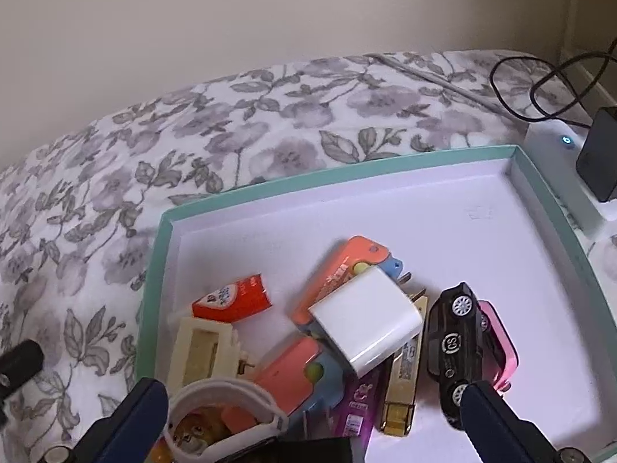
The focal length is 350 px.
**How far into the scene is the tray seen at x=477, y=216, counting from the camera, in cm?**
Approximately 23.9 cm

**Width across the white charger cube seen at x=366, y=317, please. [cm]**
Approximately 4.3 cm

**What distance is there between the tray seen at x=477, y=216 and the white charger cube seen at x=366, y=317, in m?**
Approximately 0.137 m

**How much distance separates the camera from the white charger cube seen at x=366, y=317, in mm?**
Approximately 166 mm

